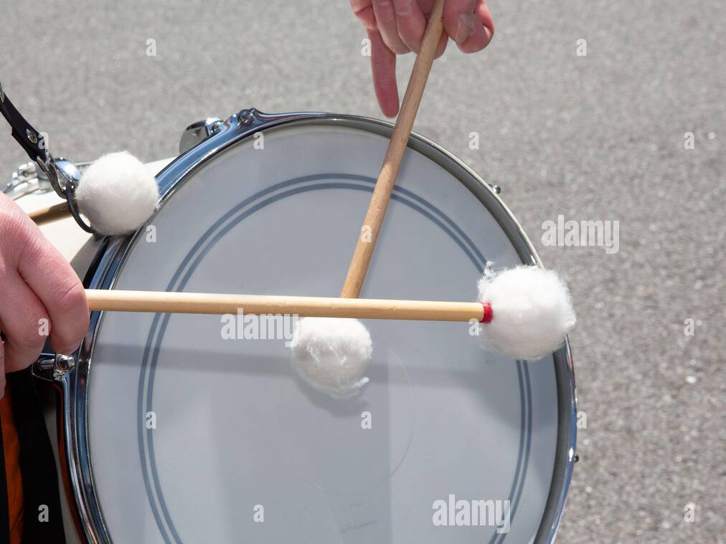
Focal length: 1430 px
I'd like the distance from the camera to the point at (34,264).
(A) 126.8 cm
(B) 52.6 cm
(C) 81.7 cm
(C)
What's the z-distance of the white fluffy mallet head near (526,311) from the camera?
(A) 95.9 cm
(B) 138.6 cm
(A)
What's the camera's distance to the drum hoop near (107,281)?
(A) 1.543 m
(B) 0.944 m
(B)
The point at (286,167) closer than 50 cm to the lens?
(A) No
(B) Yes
(A)
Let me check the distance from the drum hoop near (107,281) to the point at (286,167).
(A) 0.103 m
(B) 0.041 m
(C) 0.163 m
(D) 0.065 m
(C)
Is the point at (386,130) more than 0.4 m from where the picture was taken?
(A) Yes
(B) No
(A)
